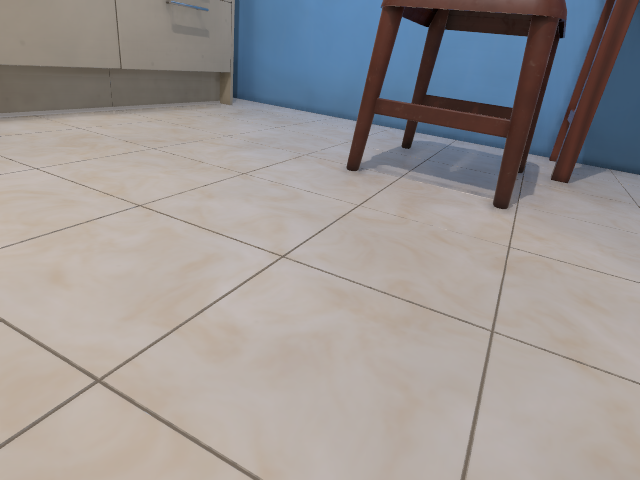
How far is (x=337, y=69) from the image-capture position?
194.8cm

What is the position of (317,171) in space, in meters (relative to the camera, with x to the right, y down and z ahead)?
(-0.007, -0.180, 1.051)

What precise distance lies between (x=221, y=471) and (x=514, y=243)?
25.79 inches

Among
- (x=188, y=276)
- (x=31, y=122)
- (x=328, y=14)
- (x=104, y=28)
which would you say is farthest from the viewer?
(x=328, y=14)

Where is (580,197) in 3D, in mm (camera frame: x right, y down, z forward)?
(730, -119, 1121)

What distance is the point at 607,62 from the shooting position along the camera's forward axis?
1.120m

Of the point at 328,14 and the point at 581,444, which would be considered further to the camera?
the point at 328,14

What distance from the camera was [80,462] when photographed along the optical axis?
28.2 centimetres

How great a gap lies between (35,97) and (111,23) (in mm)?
350

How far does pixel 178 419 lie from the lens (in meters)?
0.322

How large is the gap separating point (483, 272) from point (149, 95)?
4.999 feet

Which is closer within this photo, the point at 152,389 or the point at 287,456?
the point at 287,456

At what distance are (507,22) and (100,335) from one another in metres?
1.364

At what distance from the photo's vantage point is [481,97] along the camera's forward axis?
1.702 m

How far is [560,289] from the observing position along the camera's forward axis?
0.603 metres

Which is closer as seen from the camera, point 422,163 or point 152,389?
point 152,389

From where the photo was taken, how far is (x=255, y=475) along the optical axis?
28.8 centimetres

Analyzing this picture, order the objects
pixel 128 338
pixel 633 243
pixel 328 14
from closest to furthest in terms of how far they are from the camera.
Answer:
pixel 128 338, pixel 633 243, pixel 328 14

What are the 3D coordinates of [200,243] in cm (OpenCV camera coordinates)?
(-18.1, 0.5, 60.5)

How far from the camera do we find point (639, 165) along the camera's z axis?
1.531 meters

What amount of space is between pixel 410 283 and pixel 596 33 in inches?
55.99

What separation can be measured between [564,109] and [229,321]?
1.675 metres

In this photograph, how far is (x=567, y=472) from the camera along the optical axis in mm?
319
